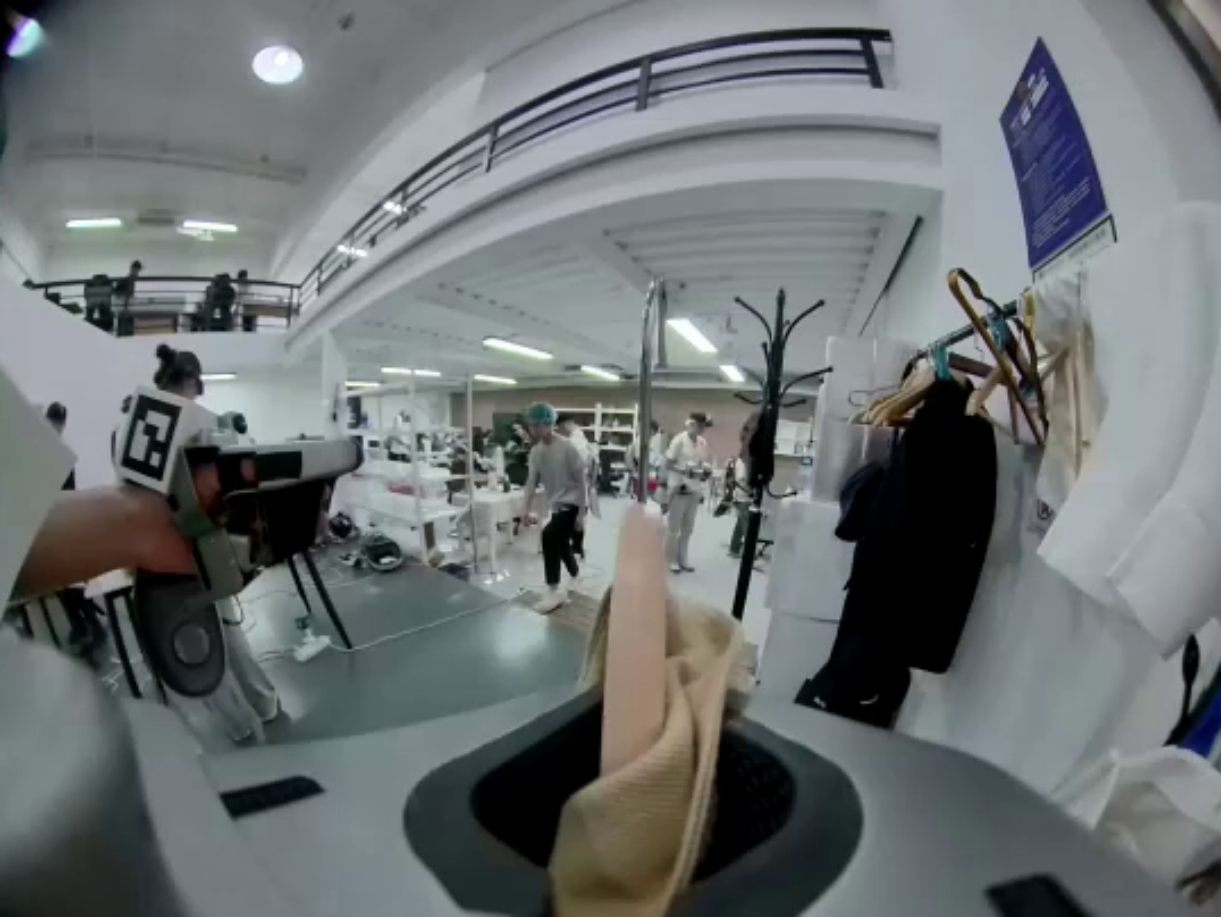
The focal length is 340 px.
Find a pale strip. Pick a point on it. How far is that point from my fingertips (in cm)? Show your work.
Where the fingertips would meet: pixel (625, 671), depth ≈ 10.7 cm
Pale strip: pixel (636, 629), depth ≈ 8.0 cm
Ahead = object depth - fingertip depth = 8.0 - 10.7 = -2.7 cm
Right of the fingertips ≈ 0.5 cm
Down from the fingertips ≈ -2.4 cm
Total distance = √(ahead² + right² + down²) = √((-2.7)² + 0.5² + (-2.4)²) = 3.6 cm
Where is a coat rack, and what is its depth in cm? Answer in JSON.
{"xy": [765, 450], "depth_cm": 115.9}
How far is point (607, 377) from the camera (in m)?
5.017
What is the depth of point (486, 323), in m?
3.670
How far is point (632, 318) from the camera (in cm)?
377.7
